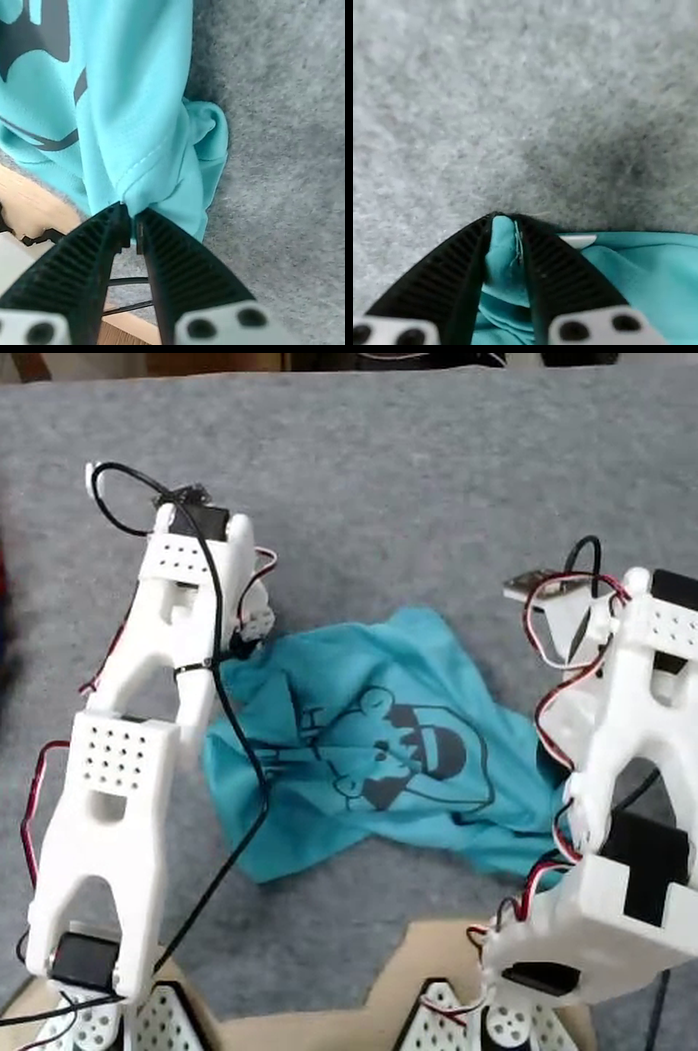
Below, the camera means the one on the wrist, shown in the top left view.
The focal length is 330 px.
Q1. How far is the shirt near column 134, row 93 from me, looking through this camera? (Unit: cm)
A1. 11.8 cm

Q2. Of the two, the point at column 333, row 302 and the point at column 231, row 328, which is closest to the camera?
A2. The point at column 231, row 328

Q3. How much more distant from the viewpoint is the point at column 222, row 196 than the point at column 191, row 312? (Unit: cm)
A3. 9.4 cm

Q4. Between the point at column 283, row 171 and the point at column 344, row 88, what's closest to the camera?
A4. The point at column 344, row 88

Q5. How far away does the point at column 229, row 106 sit from the point where this was shot? (Unit: cm)
A5. 14.6 cm

